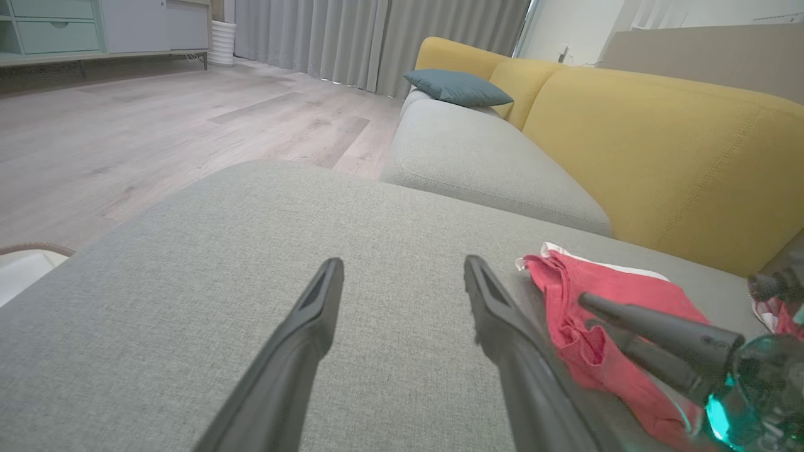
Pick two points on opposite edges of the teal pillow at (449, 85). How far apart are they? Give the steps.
True size ≈ 64.3 cm
Edges: (405, 74), (512, 101)
Apparent size = √((512 − 405)² + (101 − 74)²) = 110 px
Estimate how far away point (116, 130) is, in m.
1.226
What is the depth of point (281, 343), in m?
0.071
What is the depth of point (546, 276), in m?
0.270
